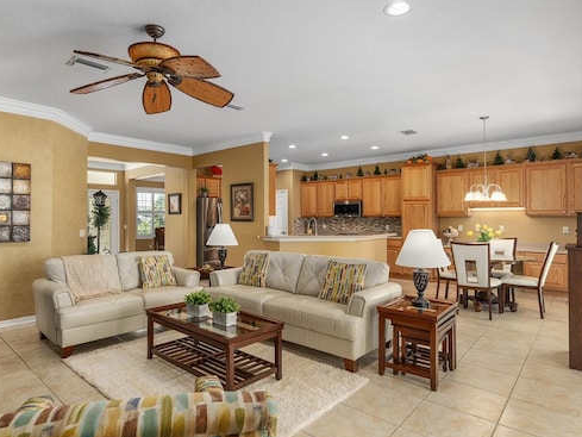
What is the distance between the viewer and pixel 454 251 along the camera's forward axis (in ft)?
17.9

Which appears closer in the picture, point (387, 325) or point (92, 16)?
point (92, 16)

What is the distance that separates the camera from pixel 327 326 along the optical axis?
3474 millimetres

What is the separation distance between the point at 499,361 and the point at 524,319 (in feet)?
5.85

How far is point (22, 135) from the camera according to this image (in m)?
4.48

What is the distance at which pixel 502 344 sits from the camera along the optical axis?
4.19 meters

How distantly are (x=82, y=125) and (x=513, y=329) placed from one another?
628 cm

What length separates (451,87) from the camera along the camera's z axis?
4.29 m

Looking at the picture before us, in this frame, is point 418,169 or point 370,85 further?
point 418,169

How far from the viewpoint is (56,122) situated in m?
4.80

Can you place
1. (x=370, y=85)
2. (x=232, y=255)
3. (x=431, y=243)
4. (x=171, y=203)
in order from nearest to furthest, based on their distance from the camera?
1. (x=431, y=243)
2. (x=370, y=85)
3. (x=232, y=255)
4. (x=171, y=203)

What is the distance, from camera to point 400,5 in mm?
2594

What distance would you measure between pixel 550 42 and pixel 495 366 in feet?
9.15

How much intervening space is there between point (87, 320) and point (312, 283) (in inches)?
92.3

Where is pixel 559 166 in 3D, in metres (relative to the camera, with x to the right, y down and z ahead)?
(4.49, -0.89, 6.82)

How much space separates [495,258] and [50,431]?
20.5 ft

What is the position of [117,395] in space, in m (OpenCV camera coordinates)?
(-1.31, 1.34, 2.81)

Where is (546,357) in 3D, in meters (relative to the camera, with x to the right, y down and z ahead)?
(2.39, 1.31, 3.83)

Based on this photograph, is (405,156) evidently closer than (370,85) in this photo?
No

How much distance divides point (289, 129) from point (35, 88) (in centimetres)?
349

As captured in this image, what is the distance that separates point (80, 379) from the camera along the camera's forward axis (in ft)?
10.1

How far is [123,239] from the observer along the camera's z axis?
10008mm

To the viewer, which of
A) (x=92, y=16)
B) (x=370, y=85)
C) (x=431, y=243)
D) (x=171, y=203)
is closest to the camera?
(x=92, y=16)
